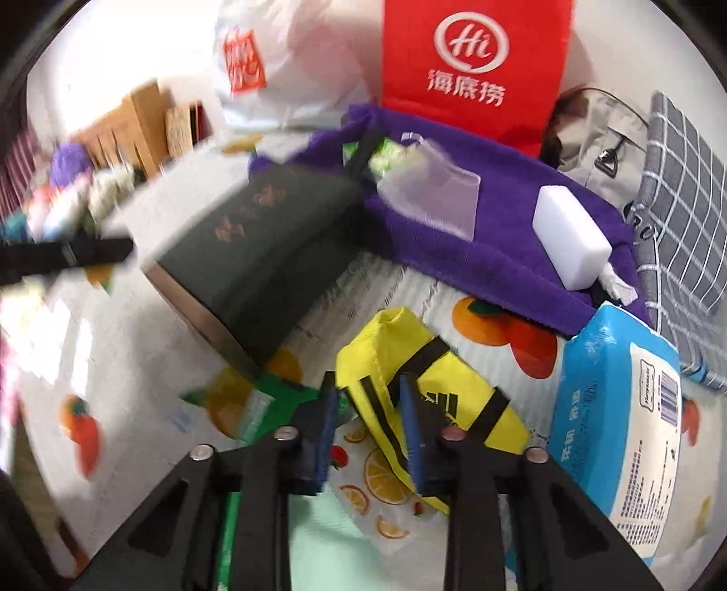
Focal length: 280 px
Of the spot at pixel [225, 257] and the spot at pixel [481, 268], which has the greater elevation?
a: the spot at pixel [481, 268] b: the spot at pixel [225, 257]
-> b
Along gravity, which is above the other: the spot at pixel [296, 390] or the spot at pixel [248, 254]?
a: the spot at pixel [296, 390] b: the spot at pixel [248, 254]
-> b
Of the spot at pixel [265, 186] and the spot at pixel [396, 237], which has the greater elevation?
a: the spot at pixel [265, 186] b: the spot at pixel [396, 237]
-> a
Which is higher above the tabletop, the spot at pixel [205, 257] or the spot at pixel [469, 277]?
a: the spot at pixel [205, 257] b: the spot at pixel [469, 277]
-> a
